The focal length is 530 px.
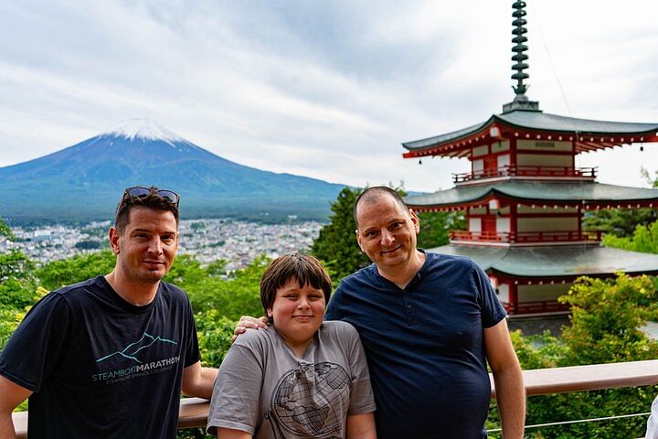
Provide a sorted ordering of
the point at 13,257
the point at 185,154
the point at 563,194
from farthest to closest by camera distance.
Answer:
the point at 185,154, the point at 563,194, the point at 13,257

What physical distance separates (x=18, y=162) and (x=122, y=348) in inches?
2243

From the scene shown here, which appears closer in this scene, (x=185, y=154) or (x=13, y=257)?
(x=13, y=257)

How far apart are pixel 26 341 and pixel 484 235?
14711 mm

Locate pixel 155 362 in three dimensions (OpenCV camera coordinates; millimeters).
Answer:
(-516, 426, 1574)

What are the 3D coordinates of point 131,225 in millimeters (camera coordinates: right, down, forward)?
(-595, 18, 1590)

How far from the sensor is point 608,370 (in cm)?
197

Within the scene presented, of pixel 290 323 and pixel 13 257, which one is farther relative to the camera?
pixel 13 257

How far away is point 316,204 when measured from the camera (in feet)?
197

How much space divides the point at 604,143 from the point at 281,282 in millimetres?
14905

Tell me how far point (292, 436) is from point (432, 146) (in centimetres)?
1554

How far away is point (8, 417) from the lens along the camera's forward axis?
140 centimetres

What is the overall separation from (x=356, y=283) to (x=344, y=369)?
345mm

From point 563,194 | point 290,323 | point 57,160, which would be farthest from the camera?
point 57,160

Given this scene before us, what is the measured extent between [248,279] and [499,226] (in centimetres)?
711

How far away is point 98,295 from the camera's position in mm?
1531

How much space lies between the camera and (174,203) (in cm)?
166

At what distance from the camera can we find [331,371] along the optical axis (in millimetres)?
1610

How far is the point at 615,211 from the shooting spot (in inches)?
1097

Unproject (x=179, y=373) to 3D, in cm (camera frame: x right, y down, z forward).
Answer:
(-47, 48, 166)

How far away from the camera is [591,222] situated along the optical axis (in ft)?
92.0

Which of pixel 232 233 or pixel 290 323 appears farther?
pixel 232 233

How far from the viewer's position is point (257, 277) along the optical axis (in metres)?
13.7
